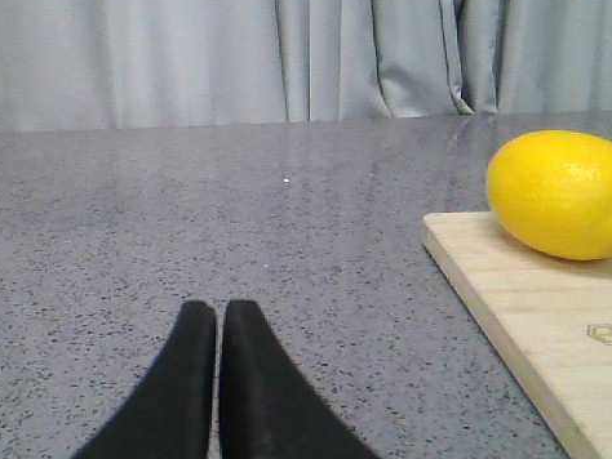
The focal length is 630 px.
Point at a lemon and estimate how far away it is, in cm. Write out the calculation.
Location: (559, 185)
Opposite edges: (559, 130), (559, 257)
Size in the image = 257 - 130 = 127 px
Physical size ~ 6.5 cm
Depth = focal length * physical size / size in the image = 630 * 6.5 / 127 = 32.2 cm
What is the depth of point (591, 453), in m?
0.210
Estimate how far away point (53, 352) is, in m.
0.304
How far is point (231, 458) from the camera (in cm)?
8.5
